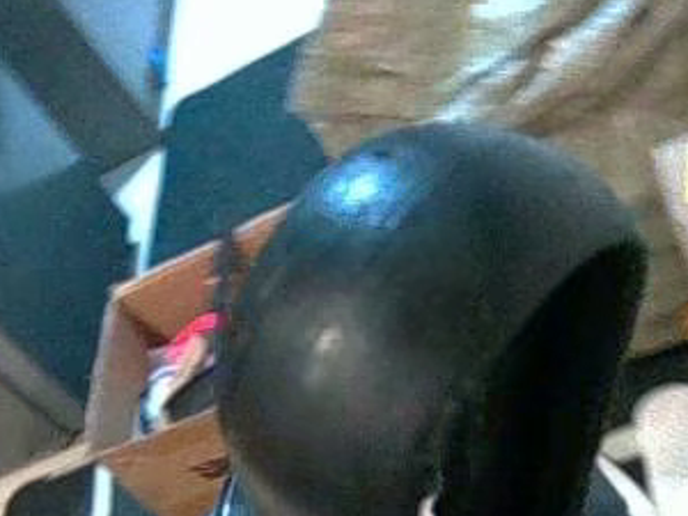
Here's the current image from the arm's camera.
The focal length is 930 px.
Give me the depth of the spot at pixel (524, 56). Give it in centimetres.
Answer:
85.1 centimetres
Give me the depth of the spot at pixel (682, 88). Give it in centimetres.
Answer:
80.5 centimetres
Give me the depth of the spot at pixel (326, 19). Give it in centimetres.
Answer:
96.2 centimetres
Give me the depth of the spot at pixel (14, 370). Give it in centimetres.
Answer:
130.7 centimetres
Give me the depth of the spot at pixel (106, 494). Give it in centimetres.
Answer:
129.5 centimetres
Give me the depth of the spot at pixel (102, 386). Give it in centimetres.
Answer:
118.1 centimetres
